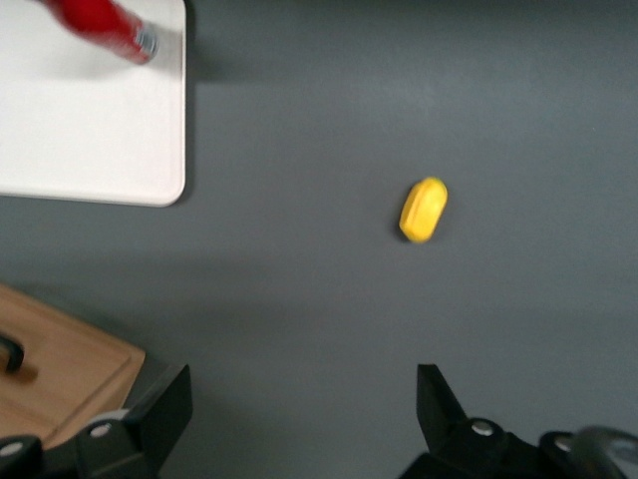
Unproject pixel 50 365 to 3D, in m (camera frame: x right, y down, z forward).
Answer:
(-0.321, 0.148, 0.446)

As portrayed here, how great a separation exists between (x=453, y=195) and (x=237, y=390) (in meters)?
0.415

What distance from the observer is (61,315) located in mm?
531

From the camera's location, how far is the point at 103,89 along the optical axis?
0.474 metres

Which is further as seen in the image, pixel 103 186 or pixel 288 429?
pixel 288 429

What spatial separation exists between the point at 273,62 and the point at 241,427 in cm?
51.9

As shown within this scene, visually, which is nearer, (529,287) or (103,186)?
(103,186)

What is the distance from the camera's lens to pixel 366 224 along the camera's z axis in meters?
0.517

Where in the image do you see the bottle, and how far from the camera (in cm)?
[105, 24], 36.5 cm

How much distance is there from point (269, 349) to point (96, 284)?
25.7 cm

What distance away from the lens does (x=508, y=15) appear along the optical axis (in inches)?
18.34

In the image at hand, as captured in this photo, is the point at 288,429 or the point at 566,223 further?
the point at 288,429

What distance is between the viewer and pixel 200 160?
1.625ft

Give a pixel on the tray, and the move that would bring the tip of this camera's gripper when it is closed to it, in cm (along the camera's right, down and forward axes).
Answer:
(91, 131), offset (-28.5, -19.1, 32.8)

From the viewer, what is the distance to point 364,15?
0.463 meters

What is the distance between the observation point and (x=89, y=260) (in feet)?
1.709

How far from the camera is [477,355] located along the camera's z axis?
1.840 feet

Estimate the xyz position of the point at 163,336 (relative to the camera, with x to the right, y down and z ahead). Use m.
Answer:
(-0.228, 0.138, 0.546)

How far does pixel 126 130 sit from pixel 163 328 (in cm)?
27.3
